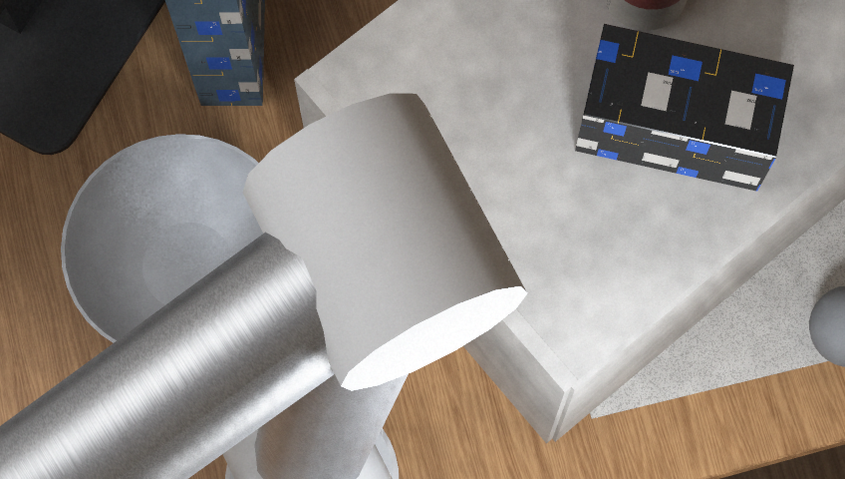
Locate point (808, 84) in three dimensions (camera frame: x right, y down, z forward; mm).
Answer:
(285, -114, 1388)

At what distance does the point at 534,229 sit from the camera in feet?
4.458

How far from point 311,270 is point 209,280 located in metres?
0.061

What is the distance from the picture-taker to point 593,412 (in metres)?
1.539

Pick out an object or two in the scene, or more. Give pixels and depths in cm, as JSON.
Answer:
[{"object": "bowl", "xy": [153, 227], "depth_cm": 157.8}]

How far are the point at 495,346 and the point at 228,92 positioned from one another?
1.097 feet

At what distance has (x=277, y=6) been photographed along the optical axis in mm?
1638

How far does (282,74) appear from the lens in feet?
5.317

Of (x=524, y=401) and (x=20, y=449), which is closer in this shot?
(x=20, y=449)

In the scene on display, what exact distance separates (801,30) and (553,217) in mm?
236

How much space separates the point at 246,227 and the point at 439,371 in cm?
20.2

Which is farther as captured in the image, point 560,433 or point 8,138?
point 8,138

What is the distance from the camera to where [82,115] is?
1601 mm

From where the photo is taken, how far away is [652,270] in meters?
1.350

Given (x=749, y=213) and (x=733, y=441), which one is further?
(x=733, y=441)

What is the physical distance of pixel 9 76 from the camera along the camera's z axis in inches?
63.40

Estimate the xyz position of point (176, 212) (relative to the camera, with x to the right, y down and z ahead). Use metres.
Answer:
(-0.206, -0.023, 1.581)

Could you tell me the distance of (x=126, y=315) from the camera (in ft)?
5.068
